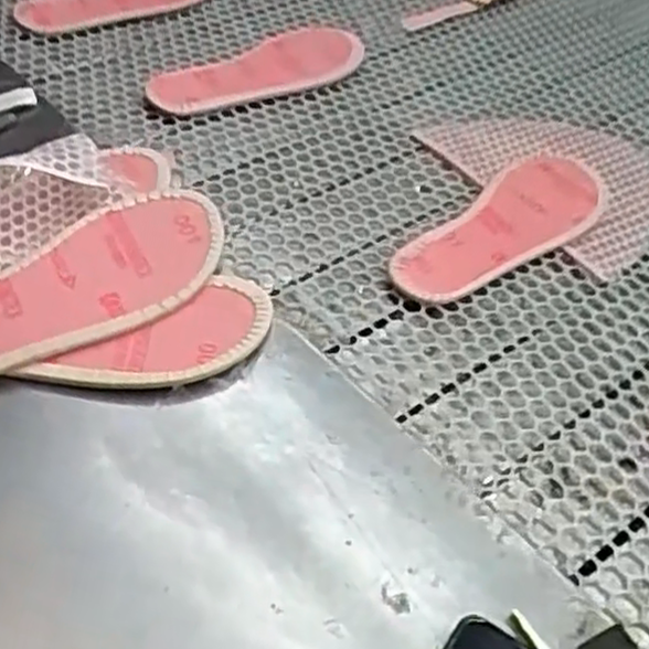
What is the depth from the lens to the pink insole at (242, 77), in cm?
71.9
